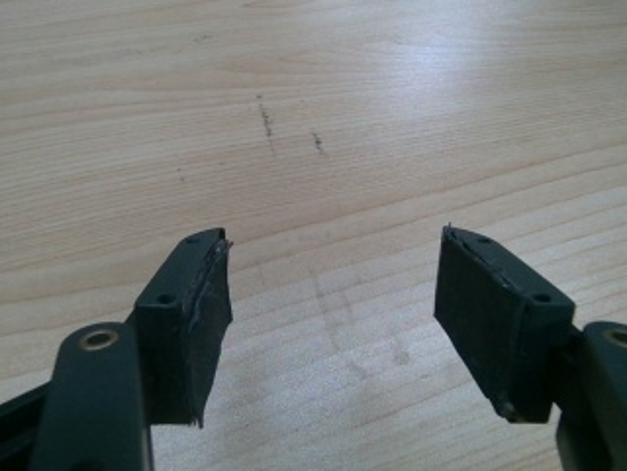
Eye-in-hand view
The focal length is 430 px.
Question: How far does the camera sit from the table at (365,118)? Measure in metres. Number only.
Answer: 0.211

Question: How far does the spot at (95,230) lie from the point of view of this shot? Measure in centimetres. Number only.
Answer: 17.0

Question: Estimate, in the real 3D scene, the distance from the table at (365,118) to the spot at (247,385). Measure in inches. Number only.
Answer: 5.4

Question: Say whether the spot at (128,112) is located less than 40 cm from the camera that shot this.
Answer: yes

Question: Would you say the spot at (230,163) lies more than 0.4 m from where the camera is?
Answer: no

